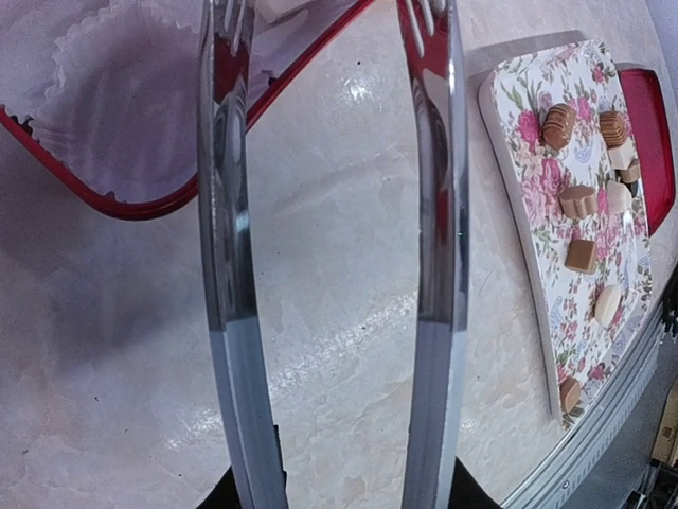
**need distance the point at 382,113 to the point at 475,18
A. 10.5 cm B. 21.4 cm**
A

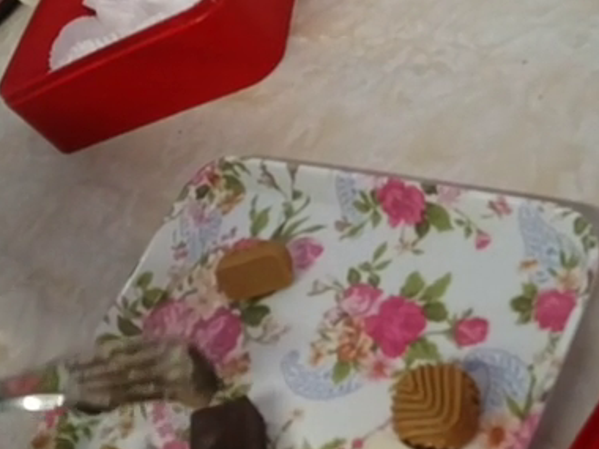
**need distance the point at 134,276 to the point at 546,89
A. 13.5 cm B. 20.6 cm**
B

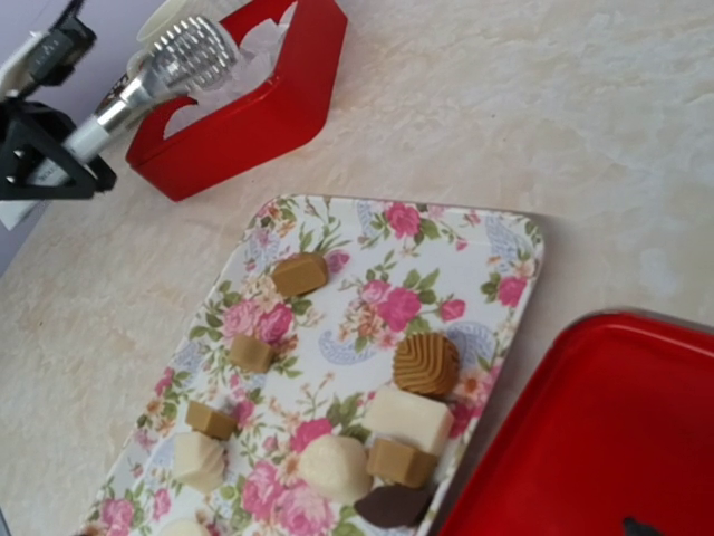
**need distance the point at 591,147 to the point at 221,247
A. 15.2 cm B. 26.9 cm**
B

